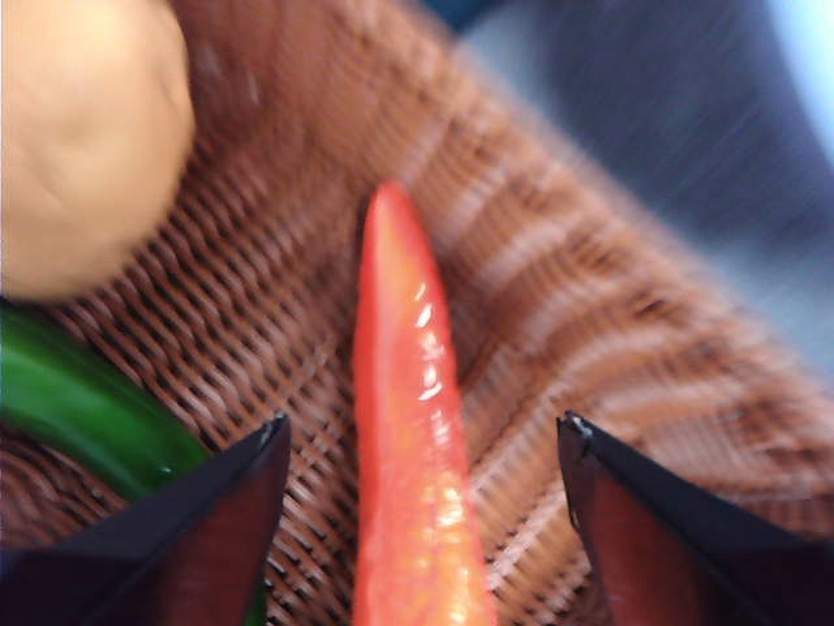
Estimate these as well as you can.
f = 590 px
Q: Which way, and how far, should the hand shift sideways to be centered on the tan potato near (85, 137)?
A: Left 8.3 cm.
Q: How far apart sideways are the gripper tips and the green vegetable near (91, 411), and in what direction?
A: Left 9.0 cm.
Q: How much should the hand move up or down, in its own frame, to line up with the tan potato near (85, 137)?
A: Up 6.1 cm.
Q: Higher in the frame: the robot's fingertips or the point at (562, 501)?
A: The robot's fingertips.
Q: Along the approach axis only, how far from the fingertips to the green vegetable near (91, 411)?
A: 2.6 cm.
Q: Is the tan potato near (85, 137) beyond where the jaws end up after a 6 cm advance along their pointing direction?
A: Nope.
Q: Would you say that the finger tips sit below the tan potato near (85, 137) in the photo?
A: Yep.
